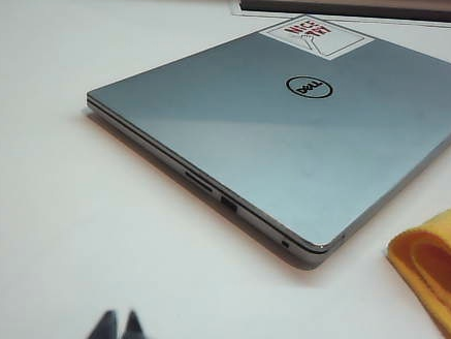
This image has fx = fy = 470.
Does the straight-line distance between the gripper's fingertips and the rag near (448,271) exceed 120 mm? Reply YES or NO.
=> YES
What horizontal direction, left or right, takes the laptop near (301,142) to the rag near (448,271) in this picture?
=> right
In the photo, compared with the rag near (448,271), is the laptop near (301,142) down or up?
=> up
Would the fingertips undershoot the laptop near (301,142) if the gripper advanced 100 mm? Reply YES or NO.
=> YES
